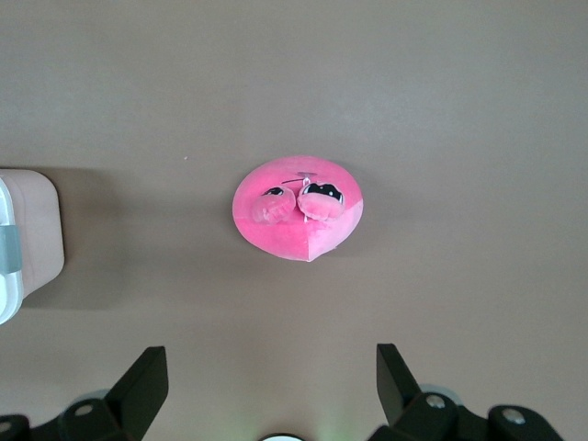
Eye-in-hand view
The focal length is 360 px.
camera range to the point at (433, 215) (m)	0.594
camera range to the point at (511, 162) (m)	0.572
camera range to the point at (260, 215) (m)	0.413
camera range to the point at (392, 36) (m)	0.542
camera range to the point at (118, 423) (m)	0.110
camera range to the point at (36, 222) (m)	0.535
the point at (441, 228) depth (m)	0.598
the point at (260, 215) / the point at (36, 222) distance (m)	0.374
